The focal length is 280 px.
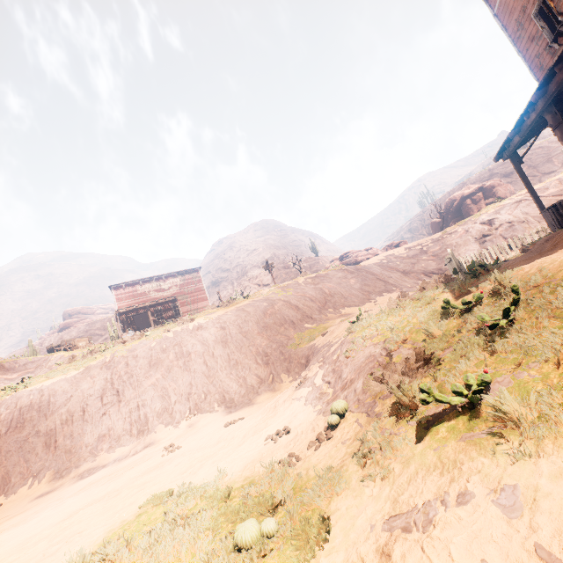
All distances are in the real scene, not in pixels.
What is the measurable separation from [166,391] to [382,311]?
11.9 m

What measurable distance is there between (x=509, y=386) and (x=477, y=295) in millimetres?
2815

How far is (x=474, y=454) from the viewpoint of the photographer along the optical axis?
259 cm

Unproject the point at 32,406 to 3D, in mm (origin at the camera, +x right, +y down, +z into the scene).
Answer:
(-12580, 6346, 14250)

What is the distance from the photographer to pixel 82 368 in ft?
54.0

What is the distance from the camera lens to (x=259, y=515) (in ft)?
13.2

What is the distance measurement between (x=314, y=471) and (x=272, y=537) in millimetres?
1074

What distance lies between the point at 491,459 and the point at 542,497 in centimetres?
56

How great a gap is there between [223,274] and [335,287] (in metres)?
49.7

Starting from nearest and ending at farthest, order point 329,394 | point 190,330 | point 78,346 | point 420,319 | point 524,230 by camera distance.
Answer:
point 420,319
point 329,394
point 190,330
point 524,230
point 78,346

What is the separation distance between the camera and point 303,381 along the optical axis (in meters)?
9.48

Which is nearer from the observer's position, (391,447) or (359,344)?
(391,447)

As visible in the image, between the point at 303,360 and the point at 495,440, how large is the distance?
476 inches

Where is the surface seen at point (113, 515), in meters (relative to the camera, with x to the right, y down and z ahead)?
(-3.60, 5.03, 6.04)

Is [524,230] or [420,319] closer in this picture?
[420,319]

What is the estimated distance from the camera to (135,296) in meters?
32.5

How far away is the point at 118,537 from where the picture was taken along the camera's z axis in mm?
5008

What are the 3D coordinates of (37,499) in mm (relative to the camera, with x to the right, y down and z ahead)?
(-8706, 7765, 10039)

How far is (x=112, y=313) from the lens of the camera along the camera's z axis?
70.3 meters

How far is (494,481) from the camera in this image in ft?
7.32

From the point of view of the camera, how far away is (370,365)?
6273 mm

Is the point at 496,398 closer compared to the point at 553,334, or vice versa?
the point at 496,398

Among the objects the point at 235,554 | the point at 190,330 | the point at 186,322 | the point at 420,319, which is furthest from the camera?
the point at 186,322
